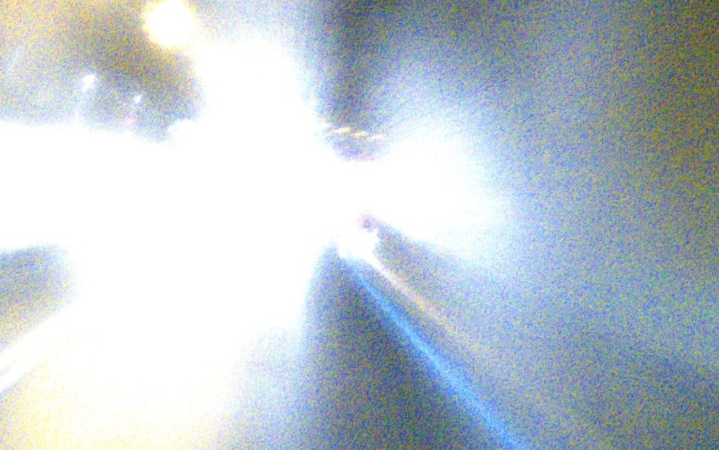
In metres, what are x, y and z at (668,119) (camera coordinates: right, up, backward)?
(2.47, 0.81, -10.41)

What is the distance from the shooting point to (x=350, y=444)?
7348 millimetres

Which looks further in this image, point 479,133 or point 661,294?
point 479,133

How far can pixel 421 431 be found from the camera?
7902mm

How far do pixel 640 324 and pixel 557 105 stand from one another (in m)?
4.21

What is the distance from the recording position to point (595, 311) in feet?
39.2

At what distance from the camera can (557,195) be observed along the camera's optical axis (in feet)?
46.7

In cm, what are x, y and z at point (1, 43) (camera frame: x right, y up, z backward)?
(-873, 422, -3043)

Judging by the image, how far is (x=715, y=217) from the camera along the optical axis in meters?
9.30

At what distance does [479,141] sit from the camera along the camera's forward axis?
65.4ft

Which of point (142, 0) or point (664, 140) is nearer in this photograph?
point (664, 140)

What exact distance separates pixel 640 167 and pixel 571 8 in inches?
108

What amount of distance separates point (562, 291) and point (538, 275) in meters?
1.30

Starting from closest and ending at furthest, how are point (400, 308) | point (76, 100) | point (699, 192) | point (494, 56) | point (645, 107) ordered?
1. point (699, 192)
2. point (645, 107)
3. point (400, 308)
4. point (494, 56)
5. point (76, 100)

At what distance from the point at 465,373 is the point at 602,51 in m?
3.71

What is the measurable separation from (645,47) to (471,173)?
9499 mm

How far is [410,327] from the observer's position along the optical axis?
13.0 metres

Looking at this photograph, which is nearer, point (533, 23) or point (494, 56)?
point (533, 23)

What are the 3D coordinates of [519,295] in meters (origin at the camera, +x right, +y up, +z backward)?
(1.80, -0.76, -14.69)

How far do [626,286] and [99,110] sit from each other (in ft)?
121

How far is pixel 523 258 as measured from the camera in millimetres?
15522

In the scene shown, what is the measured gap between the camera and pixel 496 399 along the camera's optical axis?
8.86 metres

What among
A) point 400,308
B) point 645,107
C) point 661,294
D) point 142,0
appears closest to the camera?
point 661,294
